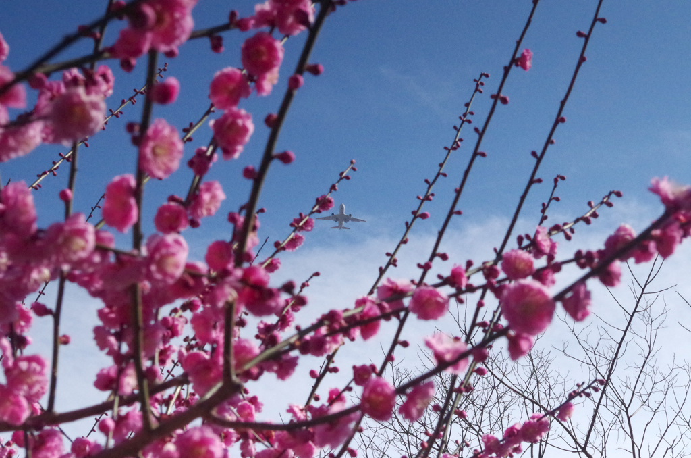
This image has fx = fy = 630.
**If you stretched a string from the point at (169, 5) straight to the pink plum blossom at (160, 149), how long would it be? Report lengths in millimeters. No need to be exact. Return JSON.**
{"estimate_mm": 56}

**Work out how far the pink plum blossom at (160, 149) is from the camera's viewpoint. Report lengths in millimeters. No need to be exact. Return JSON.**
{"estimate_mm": 256}

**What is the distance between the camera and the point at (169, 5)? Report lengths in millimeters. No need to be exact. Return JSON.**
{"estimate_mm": 245}

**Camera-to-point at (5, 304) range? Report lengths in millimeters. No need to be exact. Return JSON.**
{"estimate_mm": 273}

